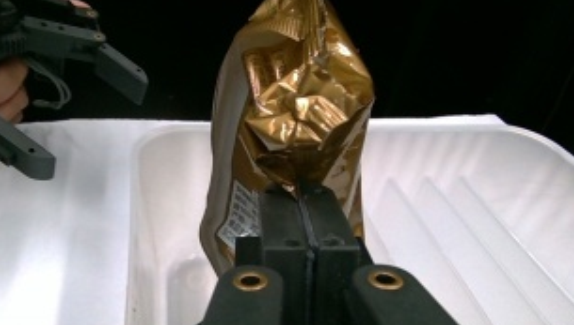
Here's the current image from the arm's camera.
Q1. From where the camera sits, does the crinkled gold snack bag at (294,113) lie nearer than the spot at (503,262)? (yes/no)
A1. yes

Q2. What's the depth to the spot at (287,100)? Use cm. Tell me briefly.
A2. Roughly 9.9cm.

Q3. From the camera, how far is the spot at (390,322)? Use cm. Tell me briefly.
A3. Around 6.0cm.

